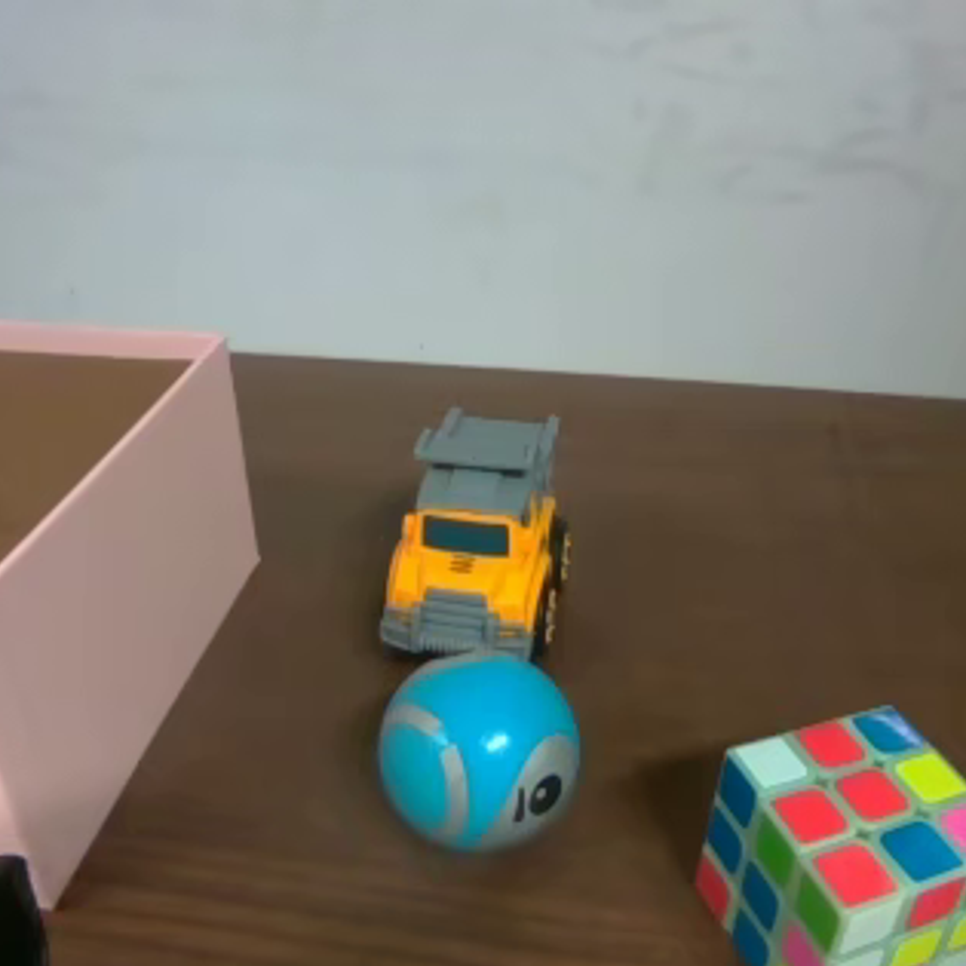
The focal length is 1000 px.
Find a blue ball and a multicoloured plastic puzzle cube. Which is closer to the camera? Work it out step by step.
Blue ball: at (479, 731), depth ≈ 27.6 cm
Multicoloured plastic puzzle cube: at (860, 857), depth ≈ 23.8 cm
Compare the depths: 23.8 < 27.6
Answer: multicoloured plastic puzzle cube
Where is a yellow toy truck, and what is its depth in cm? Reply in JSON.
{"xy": [479, 568], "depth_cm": 36.0}
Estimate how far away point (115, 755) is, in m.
0.32
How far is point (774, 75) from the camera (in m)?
0.52
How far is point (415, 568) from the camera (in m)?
0.36
